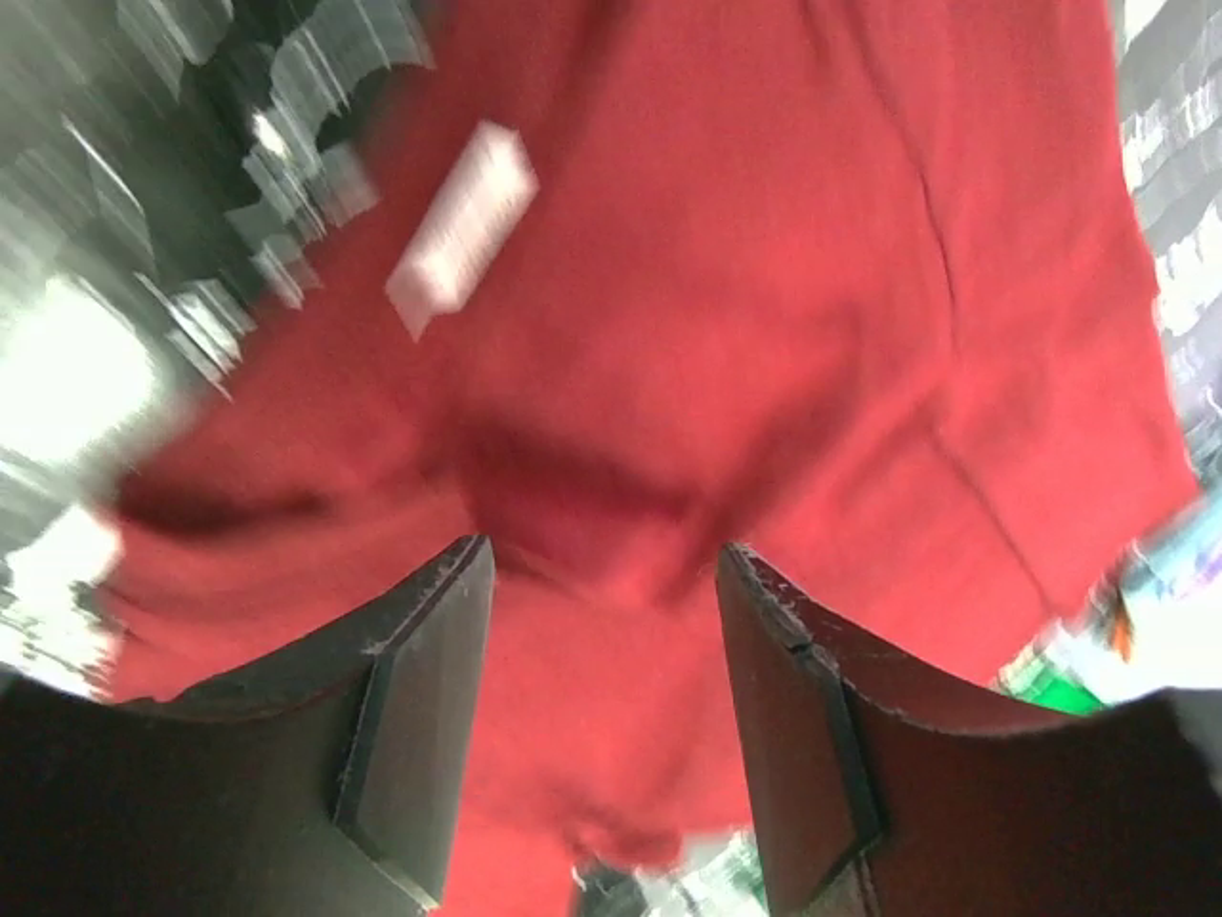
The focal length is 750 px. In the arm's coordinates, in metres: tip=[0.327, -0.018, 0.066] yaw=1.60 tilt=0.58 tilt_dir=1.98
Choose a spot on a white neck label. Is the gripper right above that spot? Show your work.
White neck label: pixel (461, 224)
Spot straight below the gripper: (495, 429)
Error right in the image ≈ -0.003 m
Error up in the image ≈ 0.051 m
Image right, in the arm's axes = (cos(yaw), sin(yaw)) = (cos(1.60), sin(1.60)) = (-0.029, 1.000)
Image up, in the arm's axes = (-sin(yaw), cos(yaw)) = (-1.000, -0.029)
Move = error right · image right + error up · image up = -0.003 · (-0.029, 1.000) + 0.051 · (-1.000, -0.029) = (-0.051, -0.004) m
New position = tip + move = (0.327, -0.018) + (-0.051, -0.004) = (0.276, -0.022) m
Distance to move = √((-0.051)² + (-0.004)²) = 0.051 m
Lined up (within 0.02 m)? 0.051 ≥ 0.02, so no
